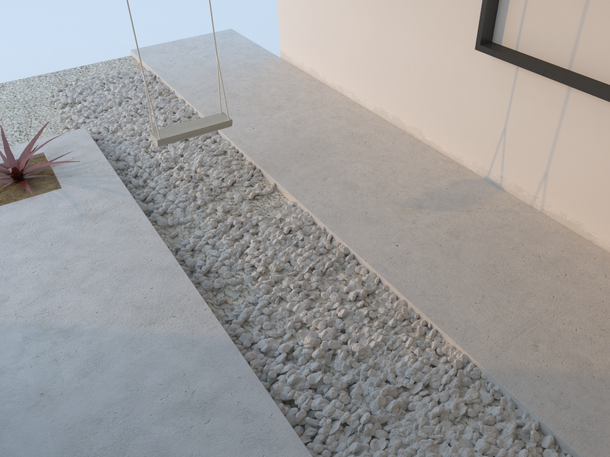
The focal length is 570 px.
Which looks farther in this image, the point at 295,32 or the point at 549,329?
the point at 295,32

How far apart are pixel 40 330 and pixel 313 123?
2452mm

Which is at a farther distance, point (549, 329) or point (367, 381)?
point (549, 329)

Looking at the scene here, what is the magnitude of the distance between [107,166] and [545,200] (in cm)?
265

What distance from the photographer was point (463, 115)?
353 centimetres

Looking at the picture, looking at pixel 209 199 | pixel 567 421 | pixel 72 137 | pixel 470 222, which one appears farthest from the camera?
pixel 72 137

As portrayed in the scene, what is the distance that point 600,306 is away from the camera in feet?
8.45

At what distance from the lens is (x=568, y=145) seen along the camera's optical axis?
2.93m

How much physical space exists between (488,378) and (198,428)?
118cm

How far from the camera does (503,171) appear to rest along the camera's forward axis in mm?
3368

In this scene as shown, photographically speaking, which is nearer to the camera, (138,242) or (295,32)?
(138,242)

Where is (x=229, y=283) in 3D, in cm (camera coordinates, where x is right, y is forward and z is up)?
(-38, 286, -28)

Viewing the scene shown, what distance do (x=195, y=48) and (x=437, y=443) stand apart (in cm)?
468

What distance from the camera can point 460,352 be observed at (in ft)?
7.89

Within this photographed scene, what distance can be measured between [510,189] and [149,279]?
6.91ft

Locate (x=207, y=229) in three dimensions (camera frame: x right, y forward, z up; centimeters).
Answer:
(-55, 323, -1)

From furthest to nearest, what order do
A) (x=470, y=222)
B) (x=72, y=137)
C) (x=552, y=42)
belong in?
(x=72, y=137) → (x=470, y=222) → (x=552, y=42)

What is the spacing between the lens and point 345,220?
3.21 metres

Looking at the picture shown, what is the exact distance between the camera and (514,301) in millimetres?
2625

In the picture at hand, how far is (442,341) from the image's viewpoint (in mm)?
2495

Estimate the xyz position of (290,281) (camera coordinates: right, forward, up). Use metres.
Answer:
(-0.07, 2.83, -0.26)

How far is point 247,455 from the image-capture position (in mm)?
1942

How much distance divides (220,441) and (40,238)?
171cm
